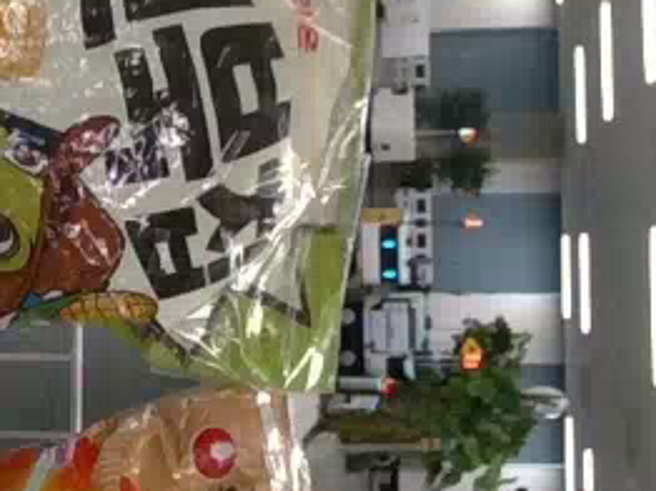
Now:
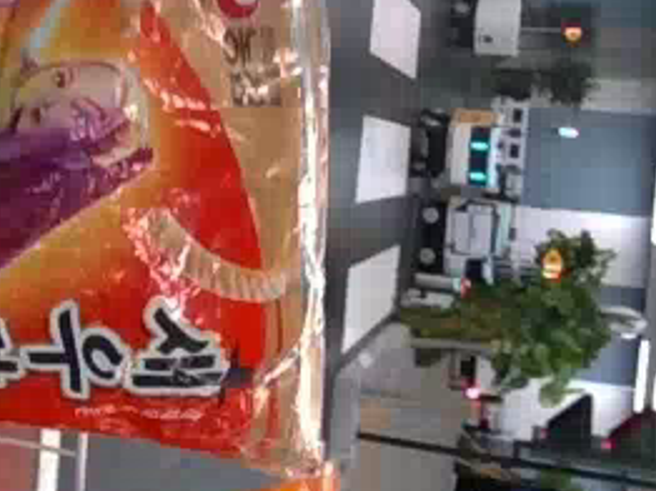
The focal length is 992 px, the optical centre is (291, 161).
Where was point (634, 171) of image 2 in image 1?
[540, 249]
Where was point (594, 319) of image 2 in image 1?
[518, 403]
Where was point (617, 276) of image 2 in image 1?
[535, 356]
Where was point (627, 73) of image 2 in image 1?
[522, 155]
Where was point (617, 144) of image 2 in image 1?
[520, 224]
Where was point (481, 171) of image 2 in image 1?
[393, 269]
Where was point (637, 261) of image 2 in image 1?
[552, 338]
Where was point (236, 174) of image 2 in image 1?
out of view
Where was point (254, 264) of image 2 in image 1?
out of view
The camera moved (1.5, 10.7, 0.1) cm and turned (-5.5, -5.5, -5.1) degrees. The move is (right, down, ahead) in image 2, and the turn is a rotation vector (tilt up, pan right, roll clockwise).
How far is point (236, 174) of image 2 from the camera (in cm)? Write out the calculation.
Same point in image 1: out of view, so can't triangulate
Depth ≈ 28.8 cm
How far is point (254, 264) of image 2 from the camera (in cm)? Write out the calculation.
Same point in image 1: out of view, so can't triangulate
Depth ≈ 28.9 cm
